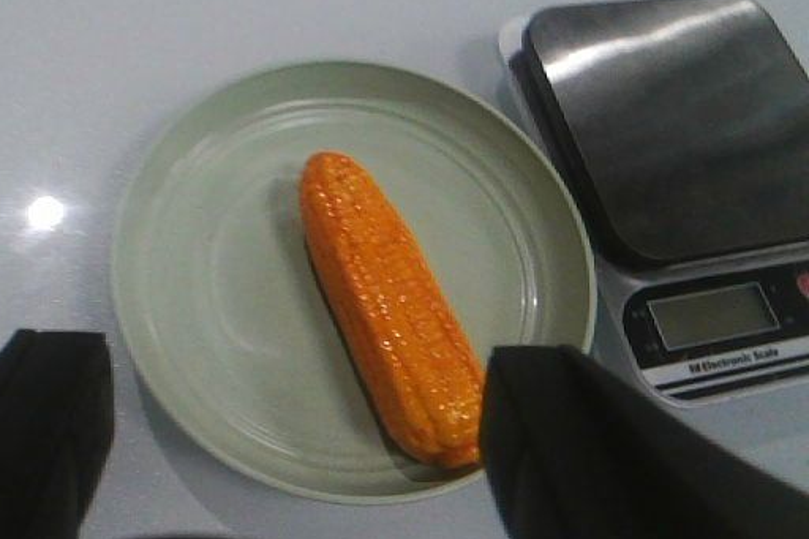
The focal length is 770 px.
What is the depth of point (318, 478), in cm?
28.0
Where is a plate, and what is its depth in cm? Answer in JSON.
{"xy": [210, 277], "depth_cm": 32.2}
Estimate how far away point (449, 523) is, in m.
0.30
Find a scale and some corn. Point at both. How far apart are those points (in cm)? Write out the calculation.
Scale: at (683, 168), depth ≈ 34.3 cm
Corn: at (386, 301), depth ≈ 28.8 cm
Gap in the image plane ≈ 14.6 cm
Depth gap = 34.3 - 28.8 = 5.5 cm
Straight-line distance = √(gap in the image plane² + depth gap²) = √(14.6² + 5.5²) = 15.6 cm
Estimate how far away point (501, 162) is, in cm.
35.7
